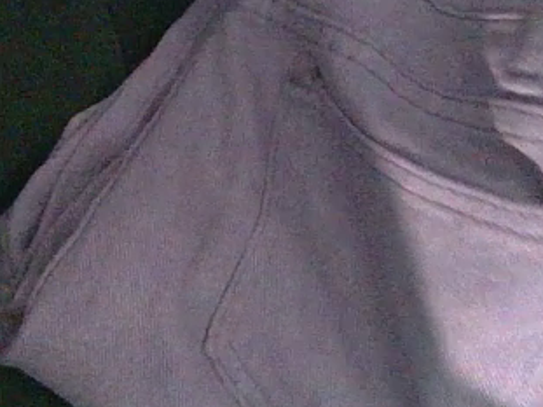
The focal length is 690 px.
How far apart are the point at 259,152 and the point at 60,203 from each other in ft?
0.236

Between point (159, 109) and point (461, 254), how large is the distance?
110mm

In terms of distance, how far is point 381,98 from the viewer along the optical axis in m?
0.231

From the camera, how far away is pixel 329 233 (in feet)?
0.796

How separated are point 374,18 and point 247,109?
53 millimetres

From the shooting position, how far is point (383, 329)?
23.5 centimetres

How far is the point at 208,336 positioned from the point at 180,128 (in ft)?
0.235

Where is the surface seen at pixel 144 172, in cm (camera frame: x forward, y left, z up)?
(22.8, 4.3, 1.1)

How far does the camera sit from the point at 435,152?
0.224 m

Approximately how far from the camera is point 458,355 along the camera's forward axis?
22.3cm

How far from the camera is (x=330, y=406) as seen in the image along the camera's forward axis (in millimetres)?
237

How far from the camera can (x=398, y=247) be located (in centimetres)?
23.0

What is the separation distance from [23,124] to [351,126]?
0.372 feet

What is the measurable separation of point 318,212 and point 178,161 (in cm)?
5.2

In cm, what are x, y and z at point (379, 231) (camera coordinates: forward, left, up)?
(23.4, -3.5, -0.9)

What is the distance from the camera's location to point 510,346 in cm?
22.1

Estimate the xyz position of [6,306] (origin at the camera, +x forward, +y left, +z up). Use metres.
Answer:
(0.217, 0.087, -0.034)

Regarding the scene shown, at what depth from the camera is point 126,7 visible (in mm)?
265
